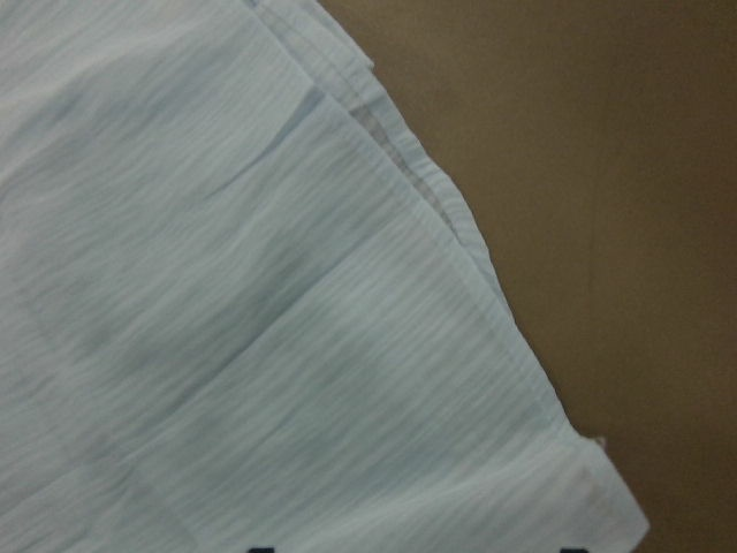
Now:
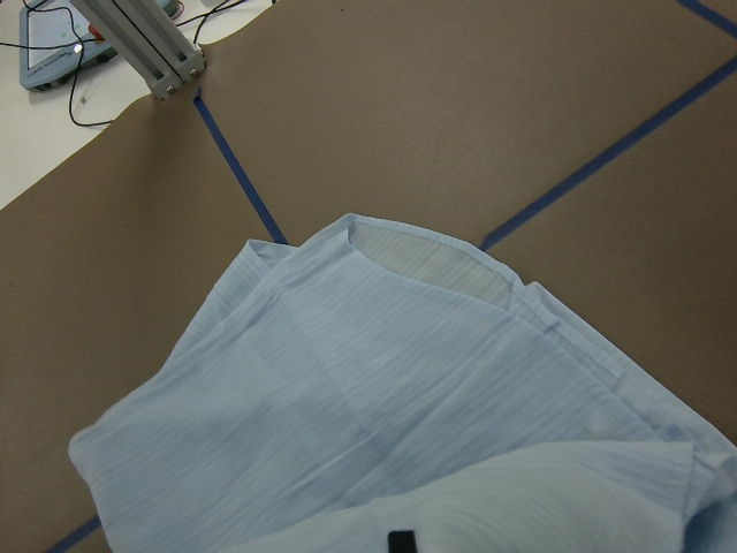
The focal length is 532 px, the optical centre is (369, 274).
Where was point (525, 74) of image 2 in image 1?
out of view
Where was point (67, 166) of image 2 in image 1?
out of view
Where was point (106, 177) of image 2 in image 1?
out of view
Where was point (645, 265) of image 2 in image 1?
out of view
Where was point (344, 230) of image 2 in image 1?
out of view
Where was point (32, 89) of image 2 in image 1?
out of view
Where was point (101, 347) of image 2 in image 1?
out of view
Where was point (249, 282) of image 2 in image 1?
out of view
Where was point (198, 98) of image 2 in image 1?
out of view
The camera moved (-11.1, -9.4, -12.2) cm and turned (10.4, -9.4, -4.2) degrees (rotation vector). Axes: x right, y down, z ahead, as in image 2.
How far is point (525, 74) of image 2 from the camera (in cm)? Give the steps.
Same point in image 1: out of view, so can't triangulate
Depth ≈ 46.7 cm
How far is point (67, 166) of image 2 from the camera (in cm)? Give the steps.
Same point in image 1: out of view, so can't triangulate
Depth ≈ 62.0 cm
